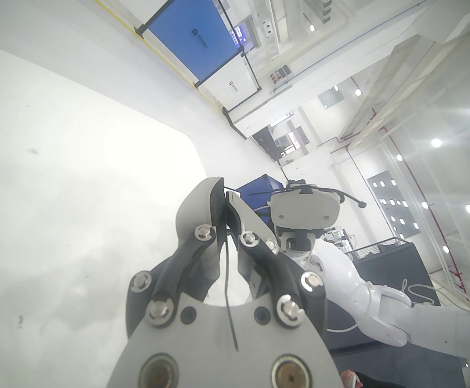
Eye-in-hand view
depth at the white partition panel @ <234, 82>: 380.2 cm
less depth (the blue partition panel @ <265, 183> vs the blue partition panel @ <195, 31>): The blue partition panel @ <265, 183>
